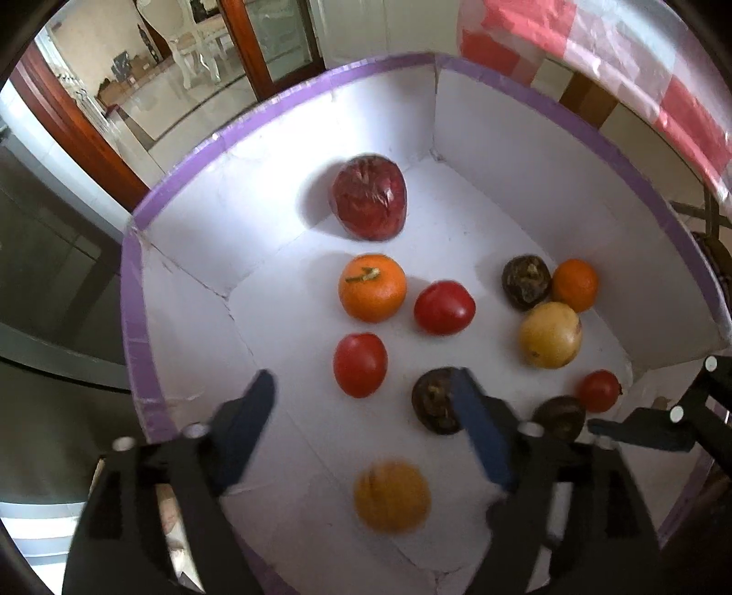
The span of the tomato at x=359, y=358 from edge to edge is 32 mm.
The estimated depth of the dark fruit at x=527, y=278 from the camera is 170 mm.
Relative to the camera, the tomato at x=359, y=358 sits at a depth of 160 mm.
